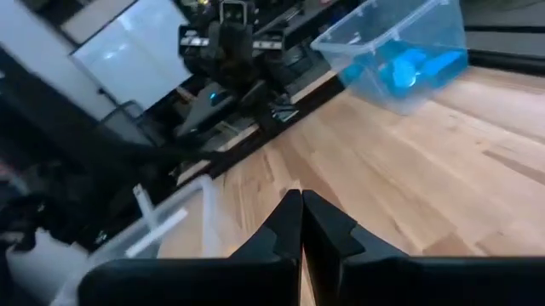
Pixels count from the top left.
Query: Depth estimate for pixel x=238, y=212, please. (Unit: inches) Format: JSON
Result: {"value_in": 21.8}
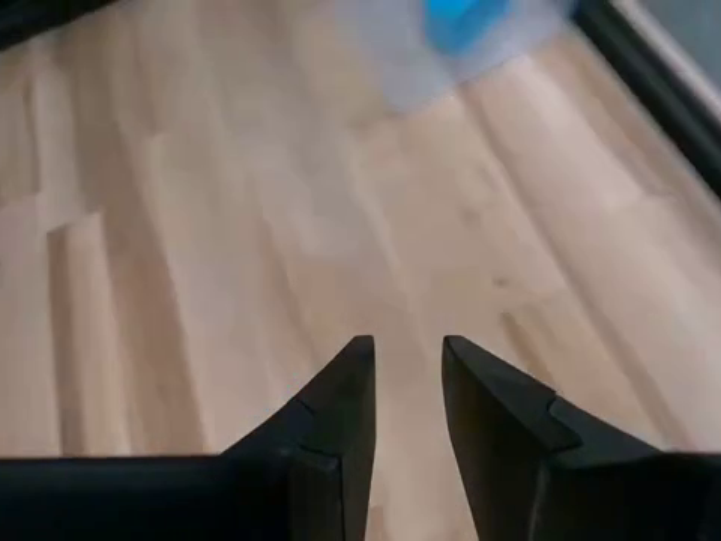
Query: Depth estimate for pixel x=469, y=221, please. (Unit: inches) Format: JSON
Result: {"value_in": 11.7}
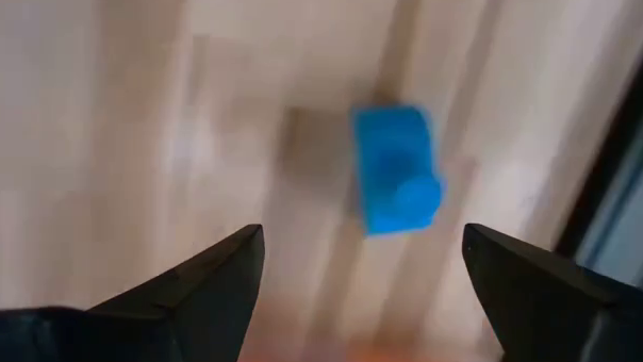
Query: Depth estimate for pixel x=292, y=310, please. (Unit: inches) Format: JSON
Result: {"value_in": 8.6}
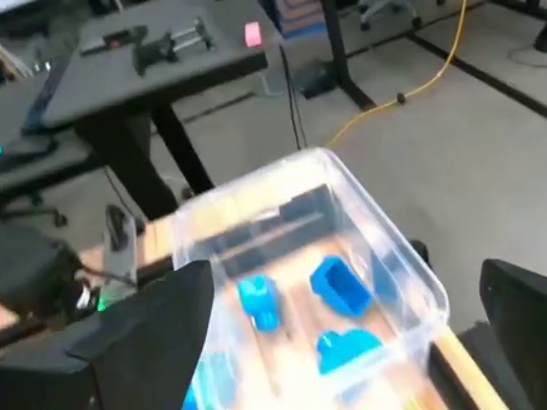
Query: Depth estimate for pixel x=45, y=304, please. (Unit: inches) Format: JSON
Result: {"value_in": 19.5}
